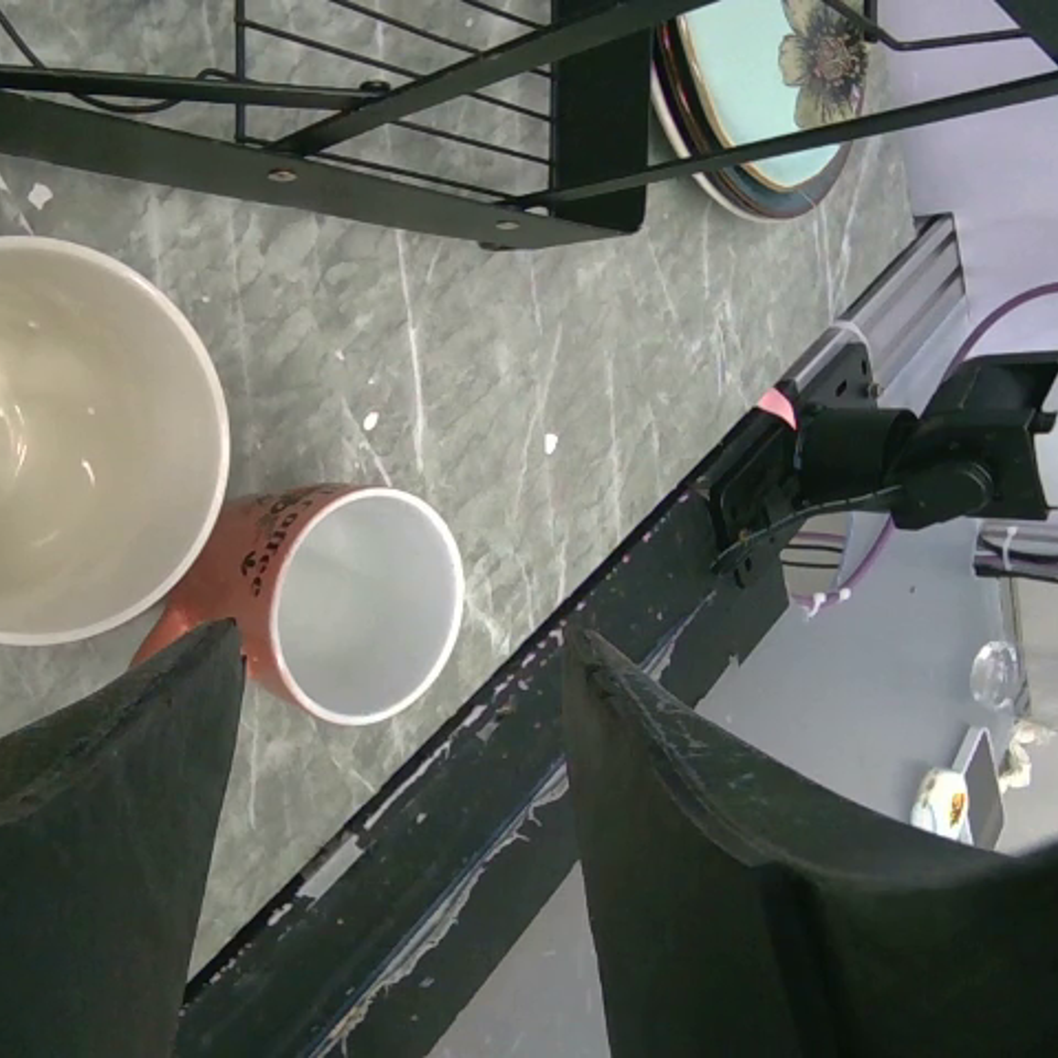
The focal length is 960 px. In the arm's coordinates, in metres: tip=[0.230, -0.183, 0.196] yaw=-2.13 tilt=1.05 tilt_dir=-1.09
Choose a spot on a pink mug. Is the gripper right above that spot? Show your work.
Pink mug: at (9, 406)
Spot straight below the gripper: (155, 598)
Error right in the picture ≈ -0.002 m
Error up in the picture ≈ 0.049 m
Picture right, in the arm's axes = (cos(yaw), sin(yaw)) = (cos(-2.13), sin(-2.13)) = (-0.531, -0.848)
Picture up, in the arm's axes = (-sin(yaw), cos(yaw)) = (0.848, -0.531)
Move = error right × picture right + error up × picture up = -0.002 × (-0.531, -0.848) + 0.049 × (0.848, -0.531) = (0.043, -0.024) m
Goal = tip + move = (0.230, -0.183) + (0.043, -0.024) = (0.273, -0.207) m
Distance to move = √(0.043² + (-0.024)²) = 0.049 m
Lined up (within 0.02 m)? 0.049 ≥ 0.02, so no
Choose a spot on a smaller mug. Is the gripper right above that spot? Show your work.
Smaller mug: at (327, 567)
Spot straight below the gripper: (155, 598)
Error right in the picture ≈ 0.098 m
Error up in the picture ≈ -0.001 m
Picture right, in the arm's axes = (cos(yaw), sin(yaw)) = (cos(-2.13), sin(-2.13)) = (-0.531, -0.848)
Picture up, in the arm's axes = (-sin(yaw), cos(yaw)) = (0.848, -0.531)
Move = error right × picture right + error up × picture up = 0.098 × (-0.531, -0.848) + (-0.001) × (0.848, -0.531) = (-0.053, -0.083) m
Goal = tip + move = (0.230, -0.183) + (-0.053, -0.083) = (0.177, -0.266) m
Distance to move = √((-0.053)² + (-0.083)²) = 0.098 m
Lined up (within 0.02 m)? 0.098 ≥ 0.02, so no
